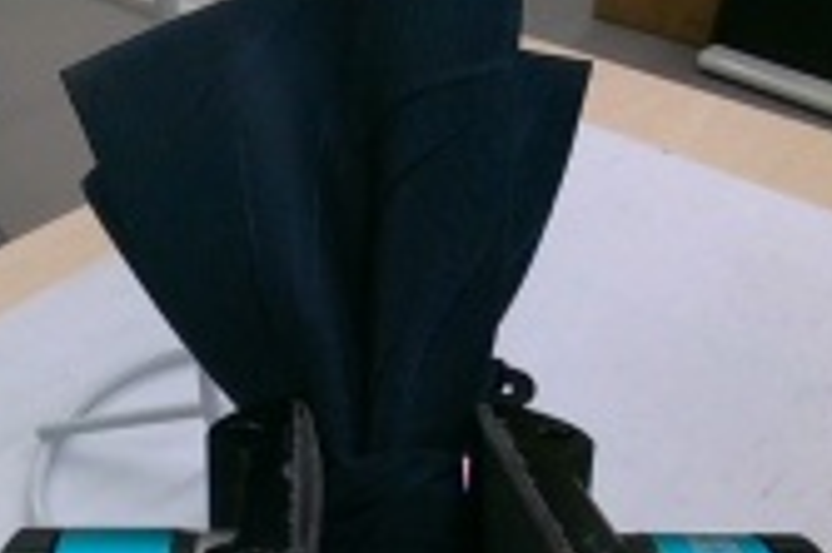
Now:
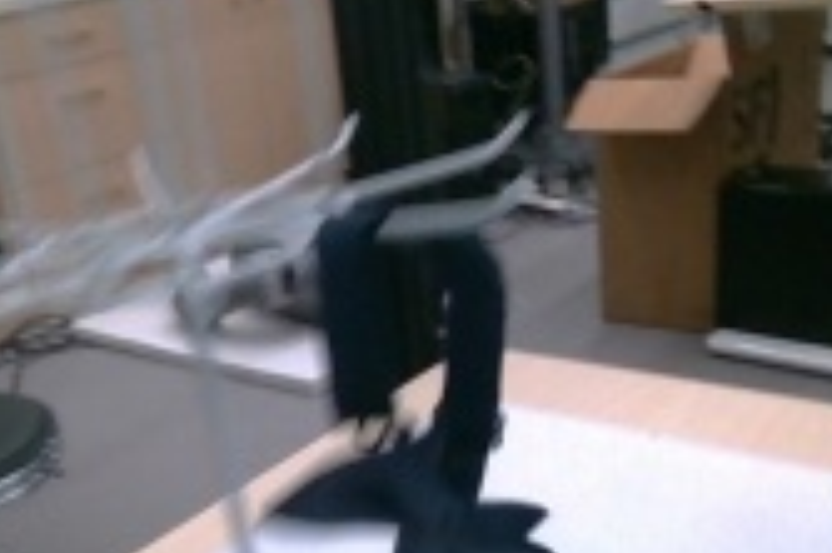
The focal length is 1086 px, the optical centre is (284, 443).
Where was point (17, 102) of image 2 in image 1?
out of view
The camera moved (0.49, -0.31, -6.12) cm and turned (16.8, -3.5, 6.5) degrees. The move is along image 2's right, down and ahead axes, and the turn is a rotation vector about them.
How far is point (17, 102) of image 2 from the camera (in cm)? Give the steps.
Same point in image 1: out of view, so can't triangulate
Depth by eye ≈ 275.5 cm
